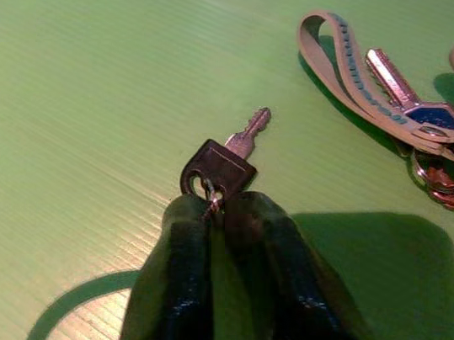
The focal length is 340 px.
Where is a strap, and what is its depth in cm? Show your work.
Pixel: (355, 89)
Endpoints: (301, 22), (446, 157)
Apparent size = √((446 - 301)² + (157 - 22)²) = 198 px
Real size ≈ 6.5 cm
Distance from the camera = focal length · real size / apparent size = 340 · 6.5 / 198 = 11.2 cm
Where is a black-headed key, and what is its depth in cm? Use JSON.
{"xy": [217, 163], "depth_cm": 12.1}
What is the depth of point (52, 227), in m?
0.118
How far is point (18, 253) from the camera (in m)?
0.115
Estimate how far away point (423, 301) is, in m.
0.096
